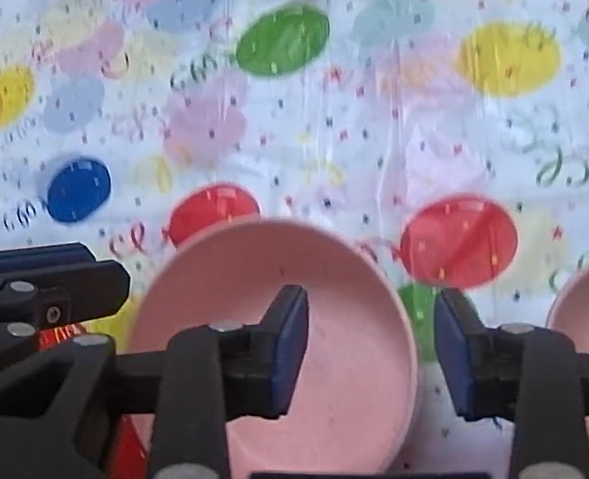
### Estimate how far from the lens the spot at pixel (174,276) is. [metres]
0.236 m

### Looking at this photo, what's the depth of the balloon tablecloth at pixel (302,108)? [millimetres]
300 mm

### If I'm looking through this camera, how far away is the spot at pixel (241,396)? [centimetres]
9.9 cm

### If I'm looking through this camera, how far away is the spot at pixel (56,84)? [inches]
14.2 in

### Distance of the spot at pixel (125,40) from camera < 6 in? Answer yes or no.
No

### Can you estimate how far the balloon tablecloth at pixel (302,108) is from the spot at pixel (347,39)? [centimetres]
4.3 cm

